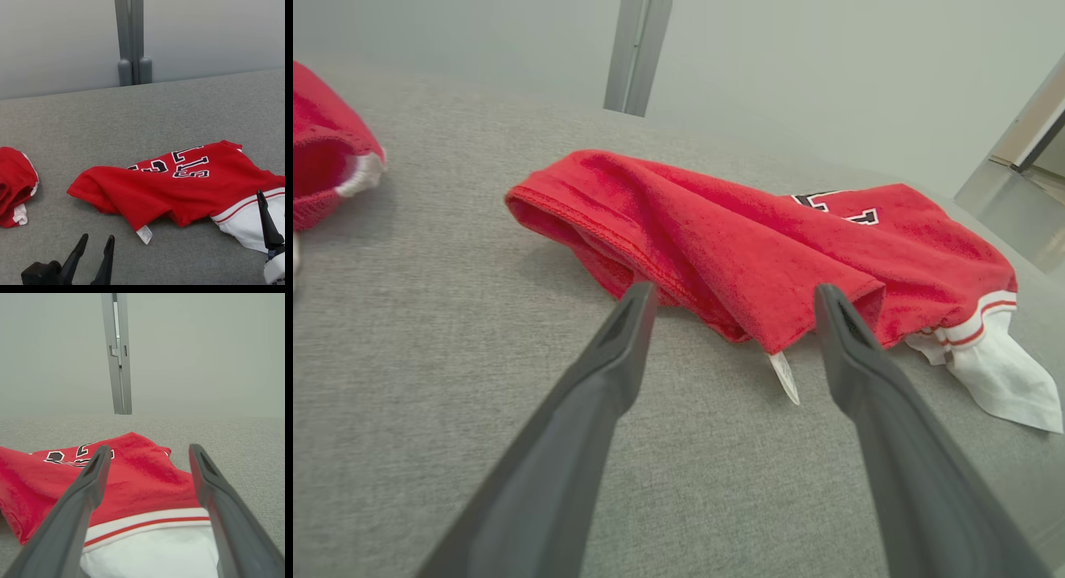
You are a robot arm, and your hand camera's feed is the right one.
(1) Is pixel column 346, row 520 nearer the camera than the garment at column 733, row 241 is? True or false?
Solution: True.
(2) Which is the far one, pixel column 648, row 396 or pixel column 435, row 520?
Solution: Pixel column 648, row 396.
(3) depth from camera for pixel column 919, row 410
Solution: 65 mm.
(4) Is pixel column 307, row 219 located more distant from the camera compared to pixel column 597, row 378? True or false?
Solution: True.
